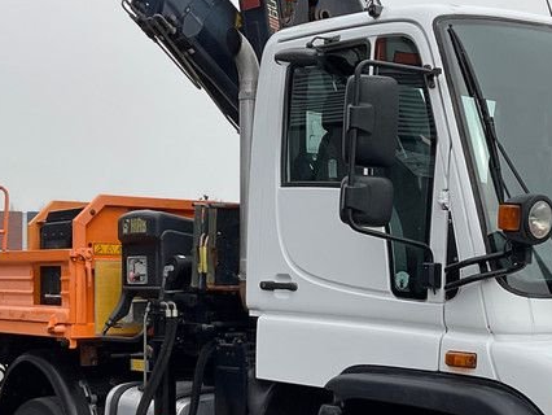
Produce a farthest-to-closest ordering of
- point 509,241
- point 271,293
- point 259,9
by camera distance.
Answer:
1. point 259,9
2. point 271,293
3. point 509,241

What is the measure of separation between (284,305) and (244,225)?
2.15 feet

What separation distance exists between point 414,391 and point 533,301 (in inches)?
21.1

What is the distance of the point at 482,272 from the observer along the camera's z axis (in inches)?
150

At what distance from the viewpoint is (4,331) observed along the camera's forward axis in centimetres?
667

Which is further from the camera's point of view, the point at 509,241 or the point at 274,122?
the point at 274,122

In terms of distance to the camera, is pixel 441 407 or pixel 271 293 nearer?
pixel 441 407

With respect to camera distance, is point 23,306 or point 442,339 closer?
point 442,339

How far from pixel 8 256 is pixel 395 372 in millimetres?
3229

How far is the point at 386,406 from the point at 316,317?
56 centimetres

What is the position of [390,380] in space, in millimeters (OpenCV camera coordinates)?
(416, 632, 4019)

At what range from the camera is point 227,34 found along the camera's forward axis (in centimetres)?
628

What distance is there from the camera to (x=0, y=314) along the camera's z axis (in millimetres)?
6680

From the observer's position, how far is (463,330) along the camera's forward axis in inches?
154

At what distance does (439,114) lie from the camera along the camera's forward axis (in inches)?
160

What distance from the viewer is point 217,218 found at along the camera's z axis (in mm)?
5419

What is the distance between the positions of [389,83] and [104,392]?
311cm

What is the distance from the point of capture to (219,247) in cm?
544

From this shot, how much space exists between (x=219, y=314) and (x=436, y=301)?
1772 mm

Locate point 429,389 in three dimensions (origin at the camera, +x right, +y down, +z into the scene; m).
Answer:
(0.54, 0.64, 3.85)

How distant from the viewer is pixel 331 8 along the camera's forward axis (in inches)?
243

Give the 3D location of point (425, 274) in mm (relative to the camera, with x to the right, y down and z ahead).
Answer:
(546, 242, 4035)

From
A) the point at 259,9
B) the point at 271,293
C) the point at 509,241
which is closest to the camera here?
the point at 509,241
